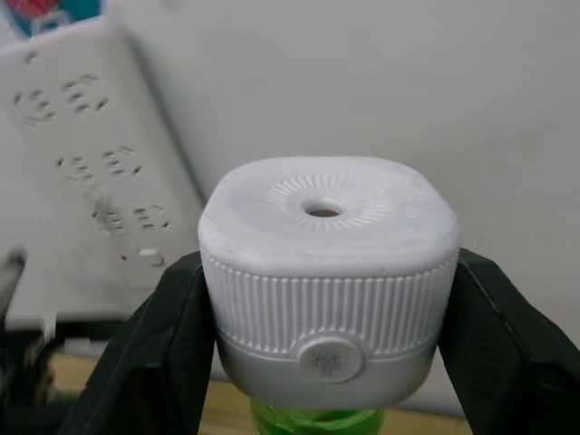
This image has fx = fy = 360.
**Question:** Along the viewing direction, how far away is the spot at pixel column 187, row 89?
**Answer:** 21.0 cm.

**Question:** Not the pixel distance, the real one: how far is the mosquito repellent heater near column 326, row 271 from the spot at pixel column 357, row 19?
**Answer:** 14.8 cm.

**Question:** Between the mosquito repellent heater near column 326, row 271 and the spot at pixel column 203, row 155, what's closest to the camera?
**Answer:** The mosquito repellent heater near column 326, row 271.

